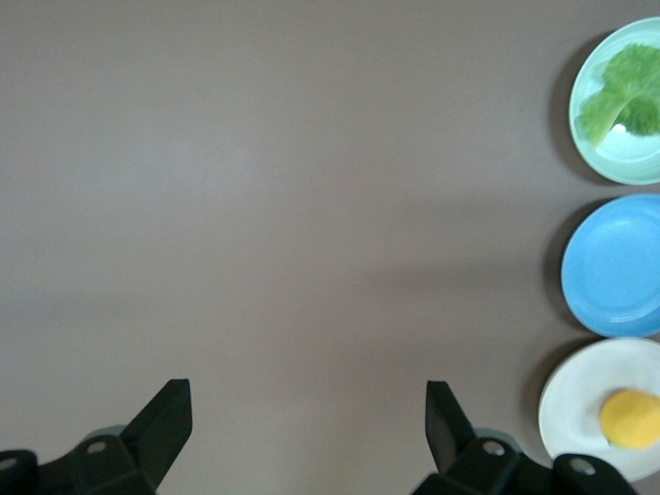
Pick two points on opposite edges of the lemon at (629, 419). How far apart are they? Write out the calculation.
True span ≈ 7.9 cm
Endpoints: (629, 389), (629, 449)
Span in the image = 449 − 389 = 60 px
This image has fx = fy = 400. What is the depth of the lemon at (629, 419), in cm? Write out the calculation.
Depth = focal length × true span ÷ span in the image = 400 × 7.9 ÷ 60 = 52.7 cm
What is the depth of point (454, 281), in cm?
56.3
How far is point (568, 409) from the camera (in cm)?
58.5
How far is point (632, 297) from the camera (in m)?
0.56
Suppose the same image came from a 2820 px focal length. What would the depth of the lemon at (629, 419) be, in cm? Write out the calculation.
Depth = focal length × true span ÷ span in the image = 2820 × 7.9 ÷ 60 = 371.3 cm
